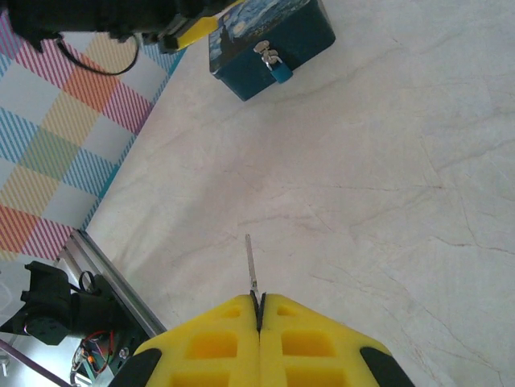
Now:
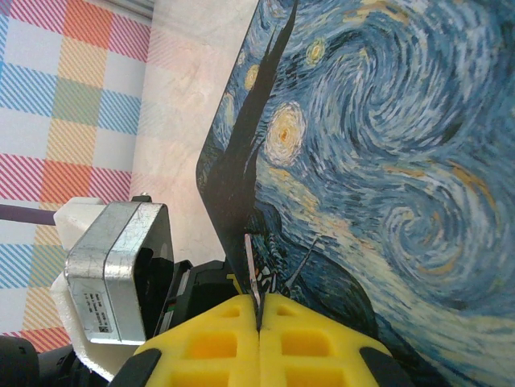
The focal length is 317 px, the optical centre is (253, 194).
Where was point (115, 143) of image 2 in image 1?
[147, 70]
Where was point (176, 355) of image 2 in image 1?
on the gripper
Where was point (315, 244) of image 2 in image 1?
moved
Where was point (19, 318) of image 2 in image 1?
out of view
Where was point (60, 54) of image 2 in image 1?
out of view
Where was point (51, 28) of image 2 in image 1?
out of view
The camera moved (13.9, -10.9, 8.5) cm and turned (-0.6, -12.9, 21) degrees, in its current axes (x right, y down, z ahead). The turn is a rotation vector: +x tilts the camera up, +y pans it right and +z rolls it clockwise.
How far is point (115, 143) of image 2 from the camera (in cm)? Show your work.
In image 1: (147, 70)
Lens distortion: small
With the camera's turn undone = (147, 70) rotated by (0.6, 12.9, -21) degrees = (185, 105)
Parallax in x = 185 - 115 = 70 px
Pixels from centre = 185 - 253 = -68 px
Depth = (focal length × move right - pixels from centre × move ahead) / parallax = (317 × 13.9 - (-68) × 8.5) / 70 = (4406.3 - (-578)) / 70 = 4984.3 / 70 = 71.2 cm
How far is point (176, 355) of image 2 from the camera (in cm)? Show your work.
In image 1: it moves with the camera, so can't triangulate
Depth ≈ 6.2 cm
